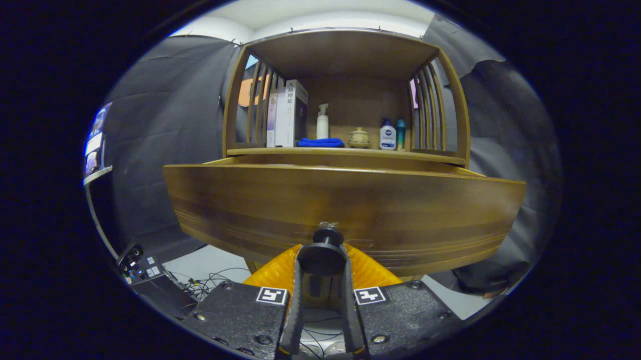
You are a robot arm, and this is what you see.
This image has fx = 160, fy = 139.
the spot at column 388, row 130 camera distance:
551 mm.
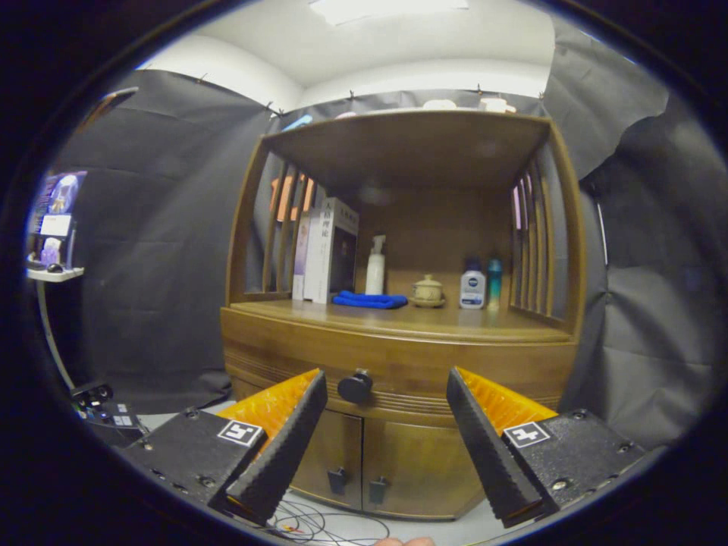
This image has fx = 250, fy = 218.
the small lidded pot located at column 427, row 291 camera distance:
567 mm.
